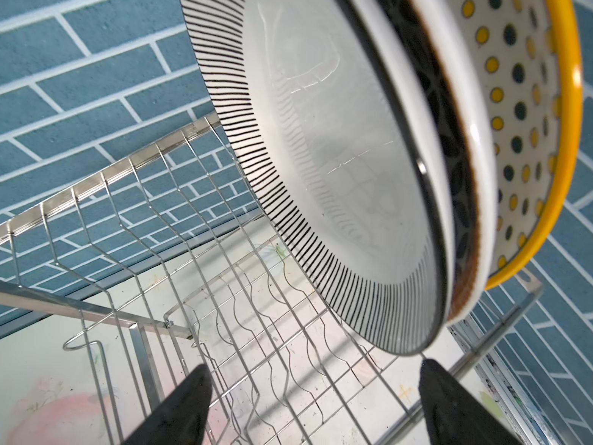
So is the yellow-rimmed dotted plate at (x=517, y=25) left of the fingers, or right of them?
right
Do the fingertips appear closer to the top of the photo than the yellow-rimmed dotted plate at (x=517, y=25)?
no
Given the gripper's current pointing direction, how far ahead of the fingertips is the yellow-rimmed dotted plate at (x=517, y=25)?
about 0.023 meters
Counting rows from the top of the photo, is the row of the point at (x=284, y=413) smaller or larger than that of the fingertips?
larger
